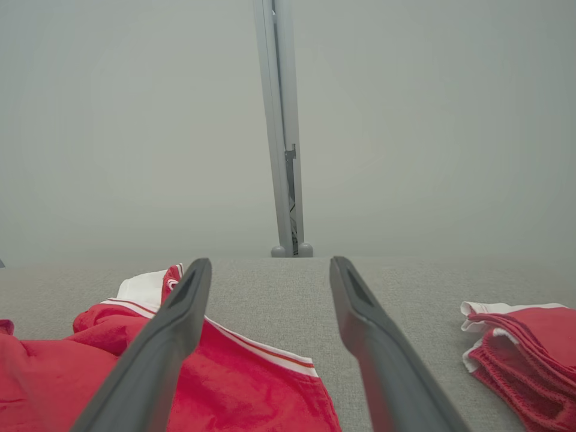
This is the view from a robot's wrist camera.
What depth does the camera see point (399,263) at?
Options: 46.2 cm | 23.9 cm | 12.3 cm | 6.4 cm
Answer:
46.2 cm
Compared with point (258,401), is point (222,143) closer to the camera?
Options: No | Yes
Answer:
No
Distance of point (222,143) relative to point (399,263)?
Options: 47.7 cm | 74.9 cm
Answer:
47.7 cm
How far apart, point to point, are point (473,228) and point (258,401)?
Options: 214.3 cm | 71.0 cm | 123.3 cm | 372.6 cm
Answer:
71.0 cm
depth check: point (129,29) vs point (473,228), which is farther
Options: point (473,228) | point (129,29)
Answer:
point (473,228)
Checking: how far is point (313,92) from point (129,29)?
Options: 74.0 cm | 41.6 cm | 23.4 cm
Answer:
41.6 cm
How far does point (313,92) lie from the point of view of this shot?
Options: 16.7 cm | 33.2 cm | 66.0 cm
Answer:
66.0 cm
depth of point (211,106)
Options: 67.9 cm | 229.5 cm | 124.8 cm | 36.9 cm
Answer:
67.9 cm
